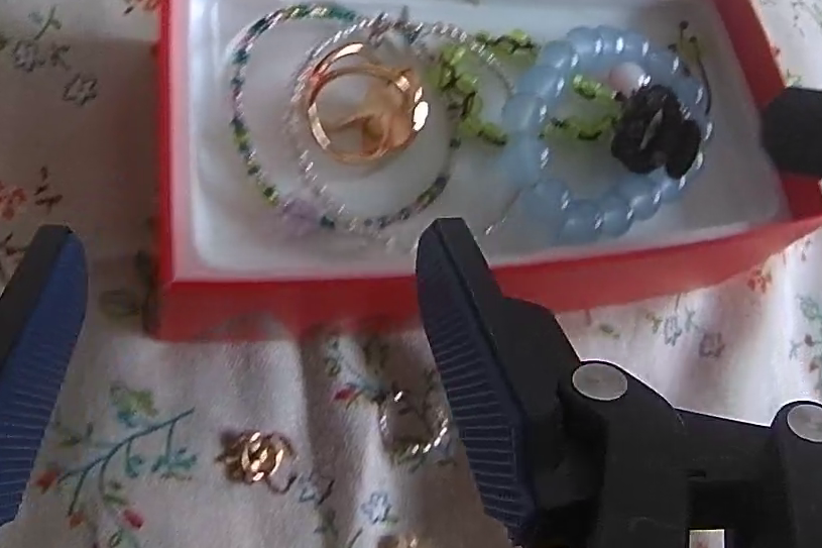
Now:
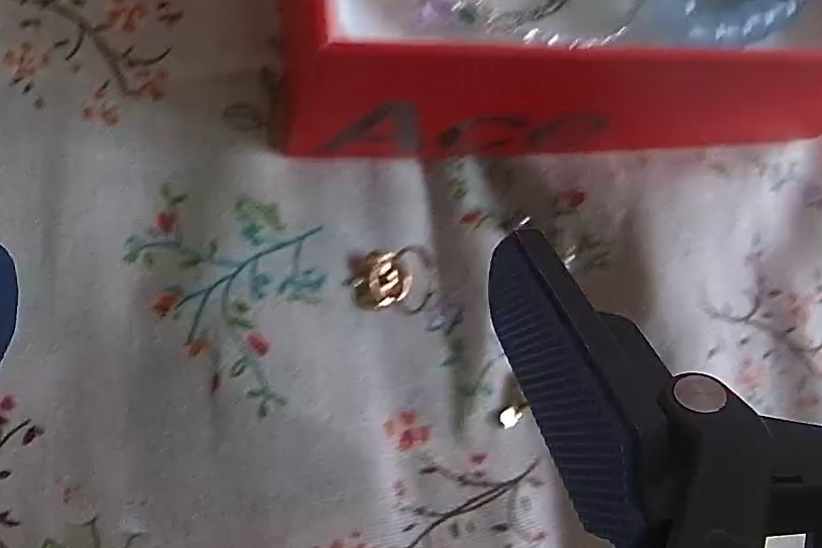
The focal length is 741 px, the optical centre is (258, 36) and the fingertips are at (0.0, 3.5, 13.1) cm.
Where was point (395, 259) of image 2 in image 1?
[265, 440]
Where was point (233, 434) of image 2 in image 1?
out of view
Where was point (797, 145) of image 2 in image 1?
[695, 295]
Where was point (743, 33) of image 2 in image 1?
[626, 216]
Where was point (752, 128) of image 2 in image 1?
[642, 290]
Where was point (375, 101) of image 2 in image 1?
[232, 314]
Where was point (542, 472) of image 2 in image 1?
out of view
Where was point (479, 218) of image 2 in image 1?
[354, 394]
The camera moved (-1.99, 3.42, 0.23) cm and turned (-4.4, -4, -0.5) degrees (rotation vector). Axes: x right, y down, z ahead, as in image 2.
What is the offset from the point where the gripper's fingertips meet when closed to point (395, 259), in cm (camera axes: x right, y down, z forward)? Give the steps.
In image 1: (265, 440)
Lens distortion: too large to triangulate
Depth by eye ≈ 17.2 cm
Right of the camera ≈ 3.3 cm
Down from the camera ≈ 5.4 cm
From the fingertips = (right, down, depth) - fingertips = (3.3, 5.4, 17.2) - (0.0, 3.5, 13.1) = (3.3, 1.9, 4.1) cm
Between the fingers? no
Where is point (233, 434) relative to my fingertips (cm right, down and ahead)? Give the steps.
In image 1: out of view, so can't triangulate
Depth by eye ≈ 14.6 cm
Right of the camera ≈ -0.6 cm
Down from the camera ≈ 8.7 cm
From the fingertips = (right, down, depth) - fingertips = (-0.6, 8.7, 14.6) - (0.0, 3.5, 13.1) = (-0.6, 5.2, 1.5) cm
Between the fingers? no
